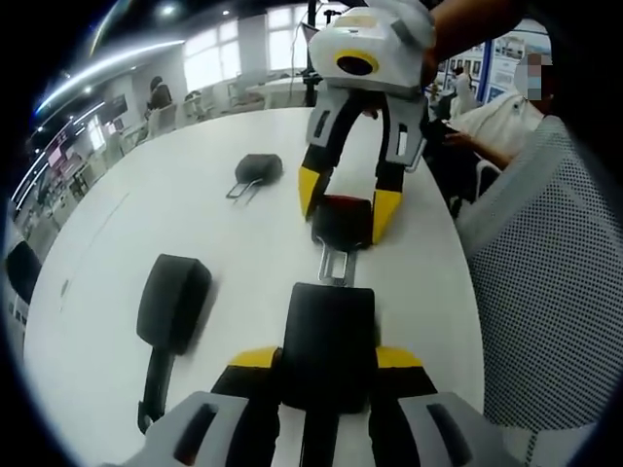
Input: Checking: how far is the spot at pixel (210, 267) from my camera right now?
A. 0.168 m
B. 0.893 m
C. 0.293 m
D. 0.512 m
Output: A.
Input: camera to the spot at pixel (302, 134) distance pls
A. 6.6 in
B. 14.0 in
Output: B.
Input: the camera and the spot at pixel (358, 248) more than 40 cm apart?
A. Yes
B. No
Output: B.
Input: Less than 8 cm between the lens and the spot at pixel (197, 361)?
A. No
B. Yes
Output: A.
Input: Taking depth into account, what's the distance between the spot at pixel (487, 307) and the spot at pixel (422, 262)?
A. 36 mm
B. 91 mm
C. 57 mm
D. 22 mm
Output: B.
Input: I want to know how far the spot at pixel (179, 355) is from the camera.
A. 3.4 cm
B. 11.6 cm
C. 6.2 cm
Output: B.
